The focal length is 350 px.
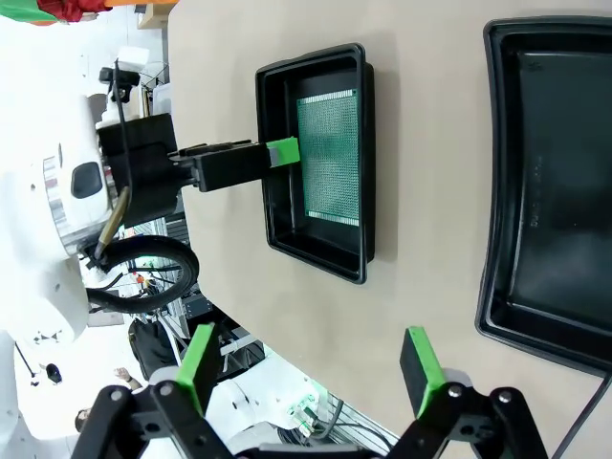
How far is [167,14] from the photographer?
2.09 m

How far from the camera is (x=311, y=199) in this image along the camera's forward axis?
13.65 inches

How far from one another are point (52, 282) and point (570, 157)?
1.183ft

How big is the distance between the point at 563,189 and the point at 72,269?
0.36 m

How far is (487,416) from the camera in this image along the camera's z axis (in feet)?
0.27

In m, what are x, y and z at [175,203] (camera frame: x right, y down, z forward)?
(-0.109, -0.029, 0.272)

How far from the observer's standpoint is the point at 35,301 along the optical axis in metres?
0.20

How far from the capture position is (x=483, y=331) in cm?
19.1

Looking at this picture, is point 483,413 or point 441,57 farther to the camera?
point 441,57

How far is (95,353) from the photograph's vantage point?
2.32 meters

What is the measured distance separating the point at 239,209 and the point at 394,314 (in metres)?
0.27

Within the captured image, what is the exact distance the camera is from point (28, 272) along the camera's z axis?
0.19 m

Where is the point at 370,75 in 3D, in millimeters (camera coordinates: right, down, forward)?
(50, -125, 239)

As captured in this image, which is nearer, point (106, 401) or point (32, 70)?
point (106, 401)

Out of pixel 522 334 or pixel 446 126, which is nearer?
pixel 522 334

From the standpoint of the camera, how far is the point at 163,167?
0.25m

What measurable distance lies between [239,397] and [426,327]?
1.609 feet

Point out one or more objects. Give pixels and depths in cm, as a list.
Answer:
- empty tray [555, 191]: 16.5 cm
- BCB [330, 158]: 30.9 cm
